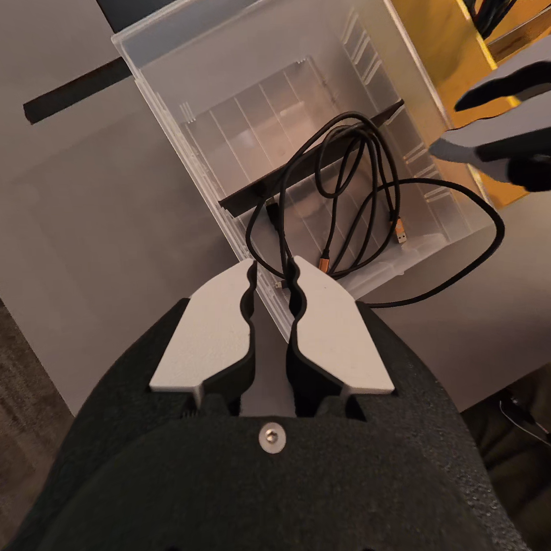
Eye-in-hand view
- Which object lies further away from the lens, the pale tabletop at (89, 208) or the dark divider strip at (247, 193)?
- The pale tabletop.
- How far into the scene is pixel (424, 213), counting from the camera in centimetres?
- That's 26.8 cm.
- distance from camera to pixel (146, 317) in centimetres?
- It's about 28.5 cm away.
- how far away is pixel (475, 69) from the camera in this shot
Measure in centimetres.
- 20.9 cm from the camera.
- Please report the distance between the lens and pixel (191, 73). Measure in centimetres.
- 23.9 cm or so.
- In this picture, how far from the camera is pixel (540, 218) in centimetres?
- About 31.0 cm from the camera.
